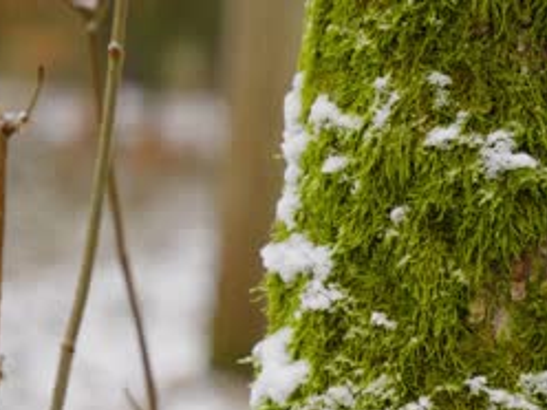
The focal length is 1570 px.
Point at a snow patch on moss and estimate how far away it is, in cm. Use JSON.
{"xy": [276, 369], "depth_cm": 65.2}
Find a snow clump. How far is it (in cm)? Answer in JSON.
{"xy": [292, 153], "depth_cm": 66.3}
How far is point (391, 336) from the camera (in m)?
0.62
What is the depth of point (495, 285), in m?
0.61
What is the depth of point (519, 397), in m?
0.61
